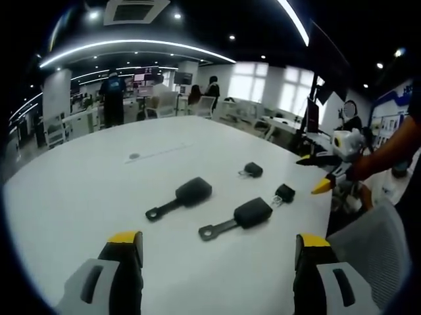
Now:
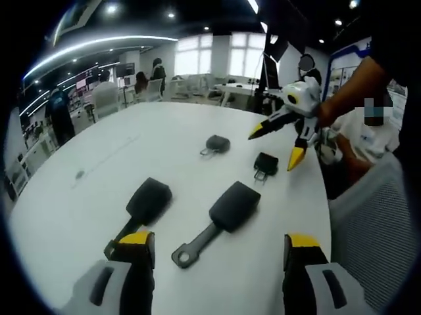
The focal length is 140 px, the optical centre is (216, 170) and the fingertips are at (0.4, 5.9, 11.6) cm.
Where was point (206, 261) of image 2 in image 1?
[222, 241]
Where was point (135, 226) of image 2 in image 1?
[177, 206]
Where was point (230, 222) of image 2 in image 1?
[246, 221]
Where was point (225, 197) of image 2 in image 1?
[248, 204]
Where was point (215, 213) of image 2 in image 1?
[238, 212]
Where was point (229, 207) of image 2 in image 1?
[249, 211]
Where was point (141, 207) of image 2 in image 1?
[188, 193]
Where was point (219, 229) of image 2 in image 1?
[237, 224]
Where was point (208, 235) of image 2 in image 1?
[228, 225]
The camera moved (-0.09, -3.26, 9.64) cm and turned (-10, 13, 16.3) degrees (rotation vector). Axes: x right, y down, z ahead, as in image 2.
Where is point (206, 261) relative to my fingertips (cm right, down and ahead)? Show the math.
Match in image 1: (222, 241)
Lens distortion: too large to triangulate
Depth: about 15.6 cm
Right of the camera: about -1.2 cm
Down from the camera: about 12.0 cm
Offset = (right, down, depth) - fingertips = (-1.2, 12.0, 15.6) - (0.4, 5.9, 11.6) = (-1.6, 6.1, 4.0) cm
Is that point where the fingertips would close? no
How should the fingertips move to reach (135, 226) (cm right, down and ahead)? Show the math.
Match in image 1: (177, 206)
Lens distortion: too large to triangulate
Depth: about 18.0 cm
Right of the camera: about -12.7 cm
Down from the camera: about 8.8 cm
Offset = (right, down, depth) - fingertips = (-12.7, 8.8, 18.0) - (0.4, 5.9, 11.6) = (-13.1, 2.9, 6.4) cm
Is that point where the fingertips would close? no
